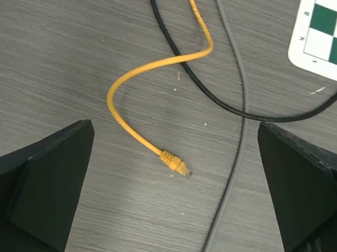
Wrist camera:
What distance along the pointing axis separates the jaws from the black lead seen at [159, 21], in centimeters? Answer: That'd be 20.8 cm.
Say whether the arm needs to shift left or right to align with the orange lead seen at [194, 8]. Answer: Confirmed: right.
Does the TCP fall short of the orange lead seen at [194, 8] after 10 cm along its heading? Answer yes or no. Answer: Yes
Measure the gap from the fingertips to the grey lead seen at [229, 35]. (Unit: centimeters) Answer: Approximately 24.0 cm.
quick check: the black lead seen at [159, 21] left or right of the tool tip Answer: Going by the photo, left.
